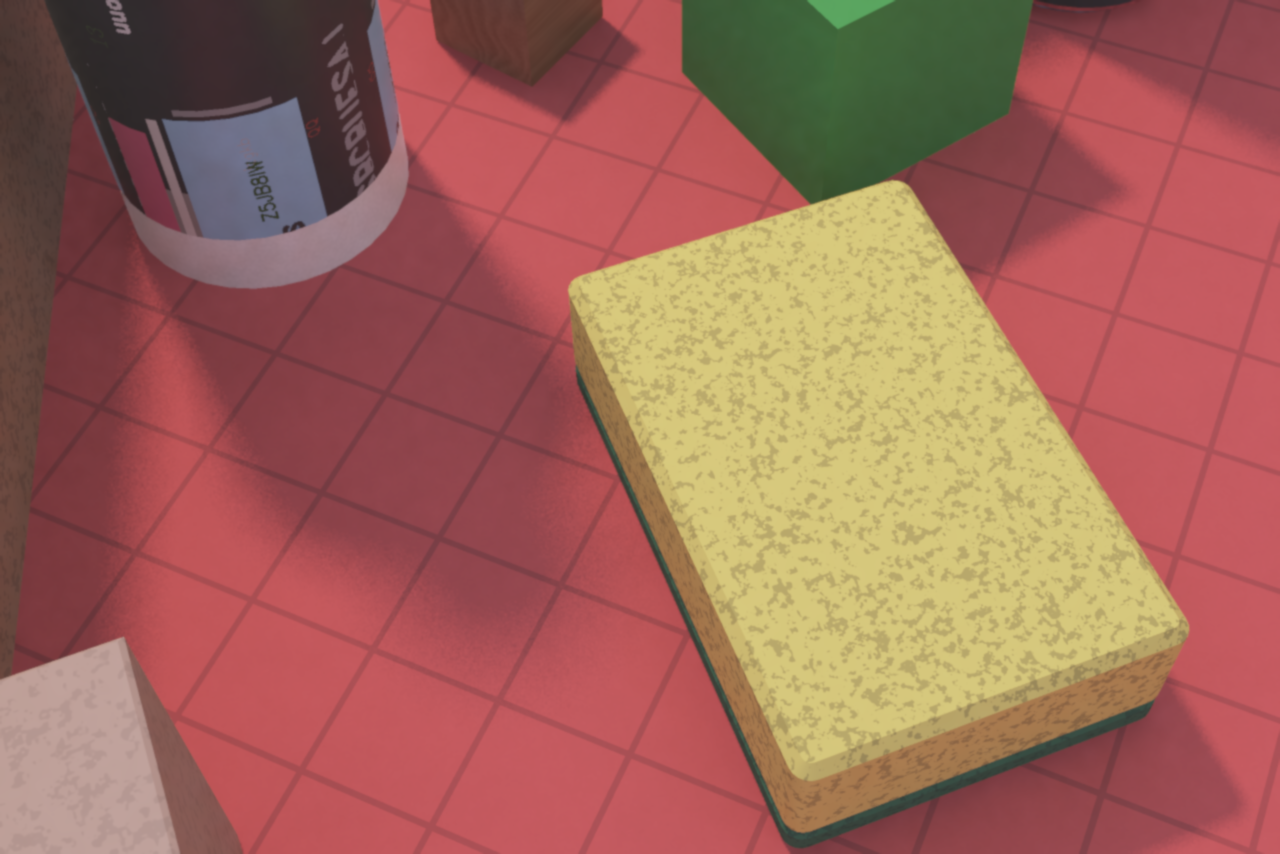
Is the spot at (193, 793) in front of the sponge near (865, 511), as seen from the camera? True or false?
true
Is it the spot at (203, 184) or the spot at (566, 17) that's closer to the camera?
It's the spot at (203, 184).
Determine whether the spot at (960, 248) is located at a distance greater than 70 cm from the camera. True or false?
false
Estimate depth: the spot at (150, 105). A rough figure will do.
Around 31 cm.
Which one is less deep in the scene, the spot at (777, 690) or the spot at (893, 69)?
It's the spot at (777, 690).
